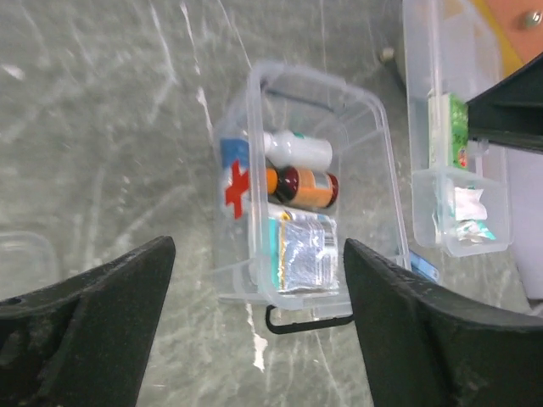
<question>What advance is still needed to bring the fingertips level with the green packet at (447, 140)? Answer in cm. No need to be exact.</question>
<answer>11 cm</answer>
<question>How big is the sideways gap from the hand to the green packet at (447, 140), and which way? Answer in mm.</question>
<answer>Right: 123 mm</answer>
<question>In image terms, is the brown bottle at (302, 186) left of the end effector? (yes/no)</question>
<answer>No</answer>
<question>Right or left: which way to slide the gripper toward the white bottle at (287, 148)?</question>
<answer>Right</answer>
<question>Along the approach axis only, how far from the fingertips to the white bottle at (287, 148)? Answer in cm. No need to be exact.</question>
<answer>22 cm</answer>
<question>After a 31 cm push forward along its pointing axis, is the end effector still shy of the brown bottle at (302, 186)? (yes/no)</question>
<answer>No</answer>
